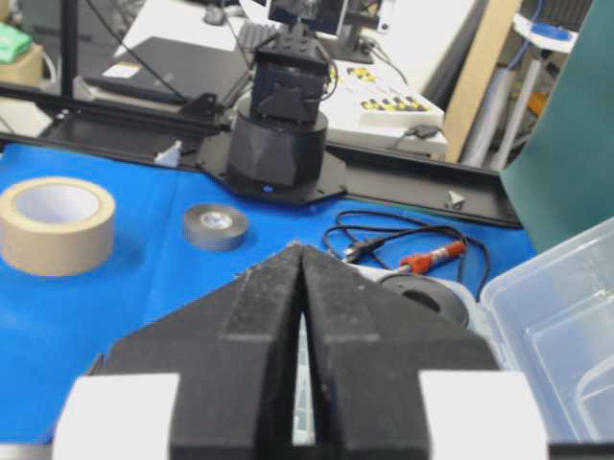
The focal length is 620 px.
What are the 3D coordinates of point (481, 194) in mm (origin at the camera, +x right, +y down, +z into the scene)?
(262, -66, 919)

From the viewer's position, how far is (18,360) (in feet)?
1.573

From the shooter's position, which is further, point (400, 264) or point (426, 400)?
point (400, 264)

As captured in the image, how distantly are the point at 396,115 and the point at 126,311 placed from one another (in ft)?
2.467

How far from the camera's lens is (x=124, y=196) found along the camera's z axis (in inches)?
28.31

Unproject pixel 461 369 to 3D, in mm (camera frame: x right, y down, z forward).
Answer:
(22, 18, 86)

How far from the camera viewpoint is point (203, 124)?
909 mm

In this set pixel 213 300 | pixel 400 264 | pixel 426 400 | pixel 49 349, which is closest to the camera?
pixel 426 400

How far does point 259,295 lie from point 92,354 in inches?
17.15

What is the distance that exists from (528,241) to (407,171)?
0.212 m

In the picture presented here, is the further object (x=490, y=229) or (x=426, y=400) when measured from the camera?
(x=490, y=229)

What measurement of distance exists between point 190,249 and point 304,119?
0.212 m

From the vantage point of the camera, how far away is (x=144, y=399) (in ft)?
0.266

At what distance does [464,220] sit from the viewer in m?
0.836

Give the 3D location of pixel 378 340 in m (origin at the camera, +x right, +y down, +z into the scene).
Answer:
(0.010, 0.014, 0.085)

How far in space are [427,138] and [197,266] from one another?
64.9 centimetres

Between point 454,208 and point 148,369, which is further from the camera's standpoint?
point 454,208

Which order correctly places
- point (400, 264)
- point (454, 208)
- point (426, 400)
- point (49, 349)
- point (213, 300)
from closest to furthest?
point (426, 400) → point (213, 300) → point (49, 349) → point (400, 264) → point (454, 208)

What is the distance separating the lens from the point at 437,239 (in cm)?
77.6

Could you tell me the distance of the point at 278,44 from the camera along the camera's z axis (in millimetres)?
681

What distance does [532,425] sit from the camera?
7.7 centimetres

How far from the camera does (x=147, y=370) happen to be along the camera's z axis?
86 millimetres

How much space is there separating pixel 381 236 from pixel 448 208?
0.491ft
